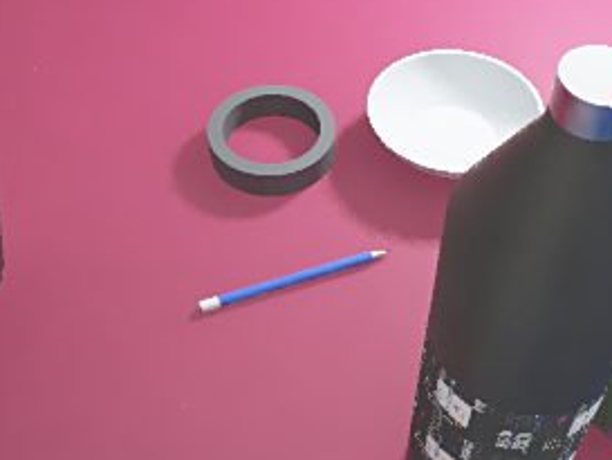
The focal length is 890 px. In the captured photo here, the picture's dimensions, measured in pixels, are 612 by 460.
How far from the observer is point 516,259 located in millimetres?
324

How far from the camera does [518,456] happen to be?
16.41 inches

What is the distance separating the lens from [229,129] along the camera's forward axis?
0.706m

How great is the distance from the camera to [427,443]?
18.18 inches

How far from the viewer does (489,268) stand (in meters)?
0.331

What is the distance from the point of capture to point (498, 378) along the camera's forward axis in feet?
1.214

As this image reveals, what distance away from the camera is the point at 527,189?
31.5 cm

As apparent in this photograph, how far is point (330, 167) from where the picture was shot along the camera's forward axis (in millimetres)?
689
